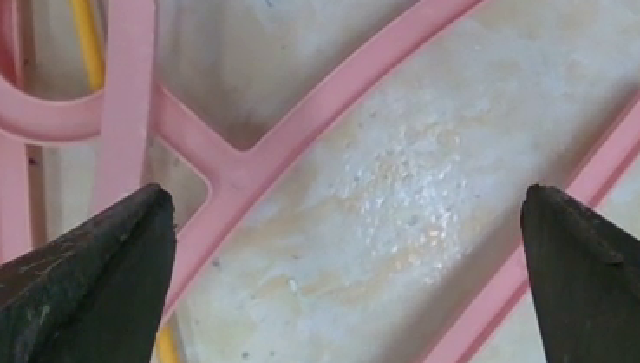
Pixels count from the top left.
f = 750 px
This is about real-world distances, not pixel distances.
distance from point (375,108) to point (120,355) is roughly 18.5 centimeters
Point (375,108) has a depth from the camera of 29.1 centimeters.
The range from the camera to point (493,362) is 30.6 centimeters.
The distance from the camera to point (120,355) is 12.2 centimeters.
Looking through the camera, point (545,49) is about 29.4 centimeters away.
